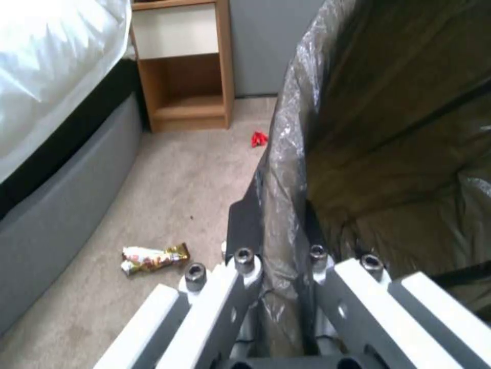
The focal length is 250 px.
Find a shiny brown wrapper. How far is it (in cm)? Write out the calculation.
Position in the image: (153, 257)
Endpoints: (122, 261), (189, 254)
Size in pixels = √((189 - 122)² + (261 - 254)²) = 67 px
True size ≈ 18.3 cm
Distance from the camera = focal length × true size / size in pixels = 250 × 18.3 / 67 = 68.3 cm
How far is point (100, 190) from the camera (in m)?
0.872
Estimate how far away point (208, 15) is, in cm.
106.6
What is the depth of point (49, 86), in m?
0.651
